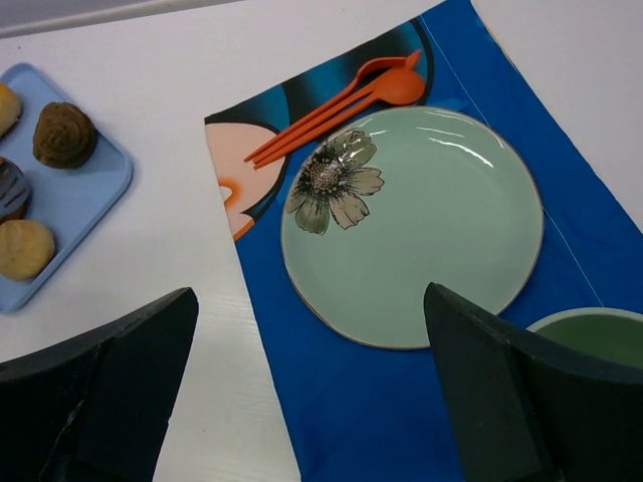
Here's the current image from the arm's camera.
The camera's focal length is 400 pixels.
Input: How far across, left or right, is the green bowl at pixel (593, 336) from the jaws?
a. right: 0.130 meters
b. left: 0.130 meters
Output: a
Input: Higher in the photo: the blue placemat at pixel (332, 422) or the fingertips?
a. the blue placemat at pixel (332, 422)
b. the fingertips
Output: b
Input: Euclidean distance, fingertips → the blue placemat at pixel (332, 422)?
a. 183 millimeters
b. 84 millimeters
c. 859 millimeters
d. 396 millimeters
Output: a
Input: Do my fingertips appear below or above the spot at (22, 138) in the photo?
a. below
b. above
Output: a
